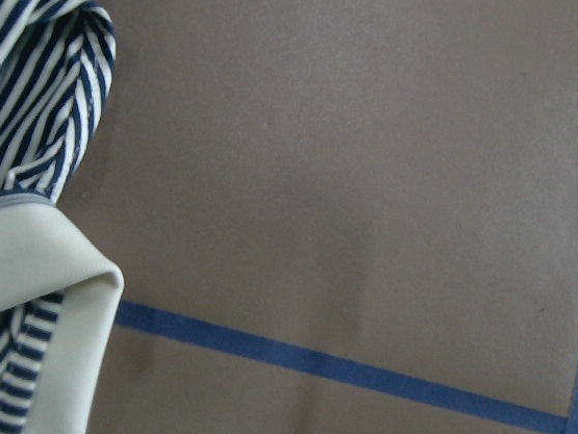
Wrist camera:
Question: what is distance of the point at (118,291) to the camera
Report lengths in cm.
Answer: 16.8 centimetres

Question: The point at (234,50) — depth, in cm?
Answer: 20.0 centimetres

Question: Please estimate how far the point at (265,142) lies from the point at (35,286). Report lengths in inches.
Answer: 4.0 inches

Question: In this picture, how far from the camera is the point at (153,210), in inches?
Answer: 7.4 inches

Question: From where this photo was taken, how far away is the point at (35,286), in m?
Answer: 0.159 metres

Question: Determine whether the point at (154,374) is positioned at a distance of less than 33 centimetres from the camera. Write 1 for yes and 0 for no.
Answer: 1

